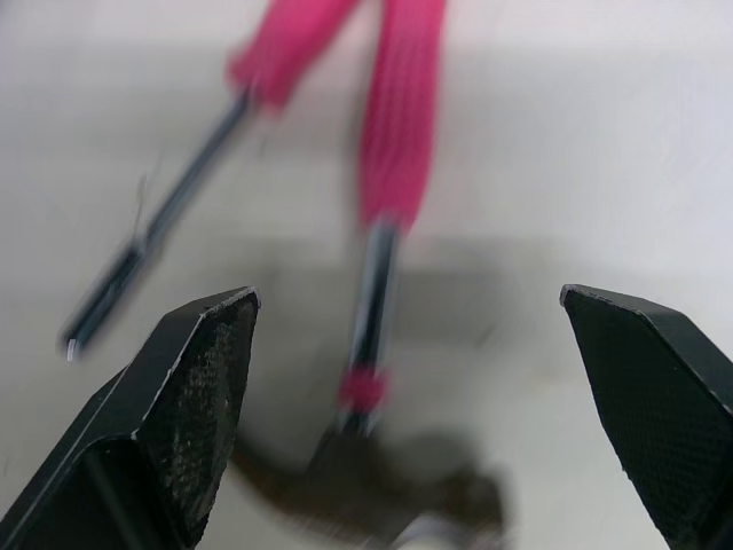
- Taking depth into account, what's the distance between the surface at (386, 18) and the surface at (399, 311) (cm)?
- Somewhere around 9.2 cm.
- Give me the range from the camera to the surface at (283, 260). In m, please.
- The surface at (283, 260) sits about 0.121 m away.
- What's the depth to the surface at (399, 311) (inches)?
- About 4.6 in from the camera.
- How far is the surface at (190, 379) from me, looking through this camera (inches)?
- Looks like 2.6 in.
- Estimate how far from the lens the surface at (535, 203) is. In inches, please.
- I'd estimate 4.9 in.
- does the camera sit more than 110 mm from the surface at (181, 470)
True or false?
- false
